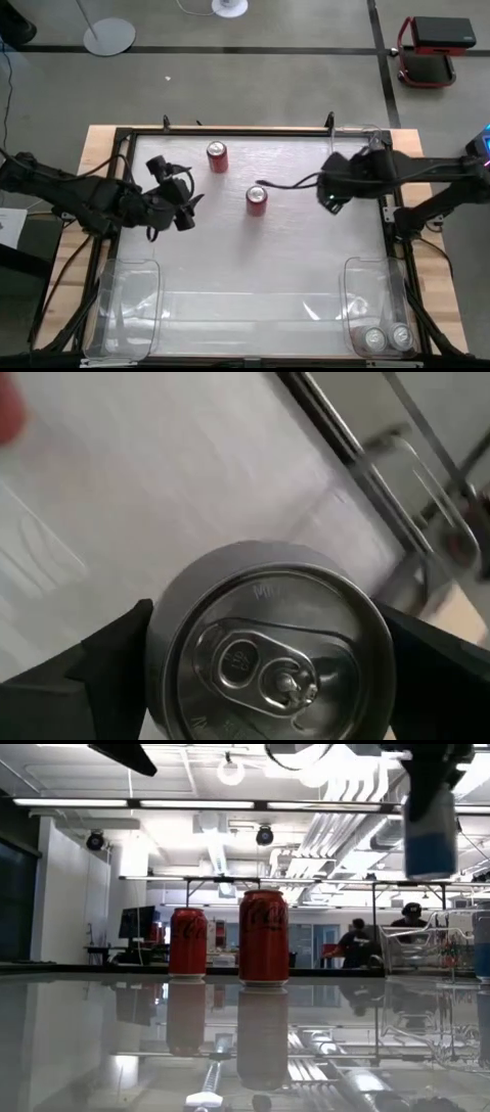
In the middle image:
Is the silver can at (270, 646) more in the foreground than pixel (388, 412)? Yes.
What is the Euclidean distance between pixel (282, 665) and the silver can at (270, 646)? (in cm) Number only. 0.5
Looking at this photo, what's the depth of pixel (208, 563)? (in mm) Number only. 89
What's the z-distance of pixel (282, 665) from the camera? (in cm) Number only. 8.2
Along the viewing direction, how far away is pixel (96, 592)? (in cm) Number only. 31.0
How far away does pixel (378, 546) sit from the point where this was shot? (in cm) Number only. 45.0
